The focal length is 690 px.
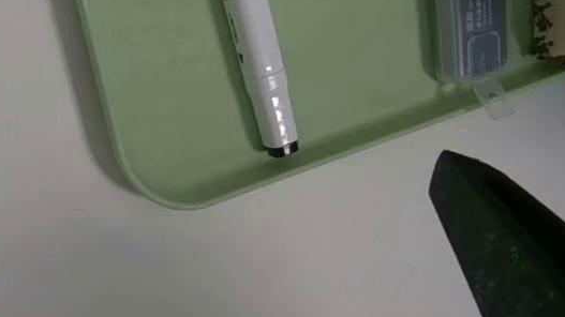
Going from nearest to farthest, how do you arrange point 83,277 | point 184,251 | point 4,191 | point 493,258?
1. point 493,258
2. point 4,191
3. point 83,277
4. point 184,251

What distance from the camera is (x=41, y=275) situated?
267 millimetres

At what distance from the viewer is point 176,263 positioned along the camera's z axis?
300 millimetres

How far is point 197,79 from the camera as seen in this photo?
28.9cm

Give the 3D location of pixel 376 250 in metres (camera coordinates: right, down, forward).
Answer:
(0.044, 0.046, 0.359)

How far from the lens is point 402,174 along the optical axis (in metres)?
0.361

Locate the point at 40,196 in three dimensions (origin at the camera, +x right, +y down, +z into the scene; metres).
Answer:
(-0.096, 0.015, 0.262)

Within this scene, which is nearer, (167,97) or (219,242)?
(167,97)

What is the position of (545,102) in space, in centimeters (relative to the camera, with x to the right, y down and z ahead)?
(13.4, -2.9, 40.5)

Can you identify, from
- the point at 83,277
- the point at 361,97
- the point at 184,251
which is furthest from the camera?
the point at 361,97

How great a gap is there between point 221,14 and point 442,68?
0.116 meters

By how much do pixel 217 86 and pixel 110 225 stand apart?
7.3 centimetres

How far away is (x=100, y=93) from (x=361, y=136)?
0.421 ft

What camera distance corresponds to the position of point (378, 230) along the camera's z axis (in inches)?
14.11

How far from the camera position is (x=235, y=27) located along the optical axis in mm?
285

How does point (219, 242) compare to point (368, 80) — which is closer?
point (219, 242)

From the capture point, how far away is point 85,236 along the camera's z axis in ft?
0.901

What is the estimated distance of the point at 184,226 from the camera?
0.982 feet

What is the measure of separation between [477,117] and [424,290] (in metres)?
0.093

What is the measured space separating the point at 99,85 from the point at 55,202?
0.165 feet

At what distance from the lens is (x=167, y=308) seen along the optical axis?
301mm

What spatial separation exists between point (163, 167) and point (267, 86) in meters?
0.054

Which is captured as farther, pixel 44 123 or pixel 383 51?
pixel 383 51
